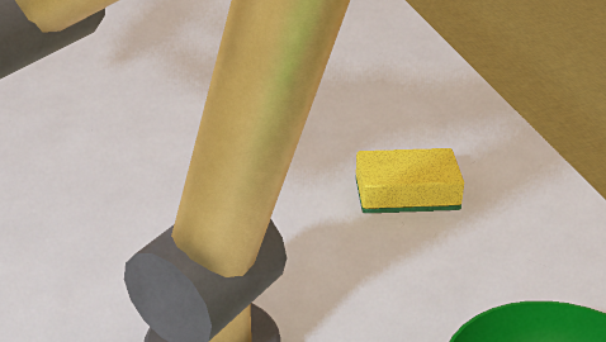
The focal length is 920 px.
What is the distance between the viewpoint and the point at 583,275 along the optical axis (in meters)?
0.887

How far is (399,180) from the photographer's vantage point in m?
0.955

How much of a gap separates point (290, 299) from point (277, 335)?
89 mm

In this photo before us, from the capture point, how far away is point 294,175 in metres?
1.026

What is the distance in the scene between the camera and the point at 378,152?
99.8 centimetres

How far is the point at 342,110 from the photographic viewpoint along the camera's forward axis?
1.143m

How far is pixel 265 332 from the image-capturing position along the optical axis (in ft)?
2.529

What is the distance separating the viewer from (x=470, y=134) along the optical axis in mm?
1097

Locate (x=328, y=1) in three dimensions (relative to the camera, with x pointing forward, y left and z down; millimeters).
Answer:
(513, -14, -93)

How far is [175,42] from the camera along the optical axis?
1297 mm

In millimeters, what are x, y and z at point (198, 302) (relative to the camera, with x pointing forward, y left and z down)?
(666, 76, 95)
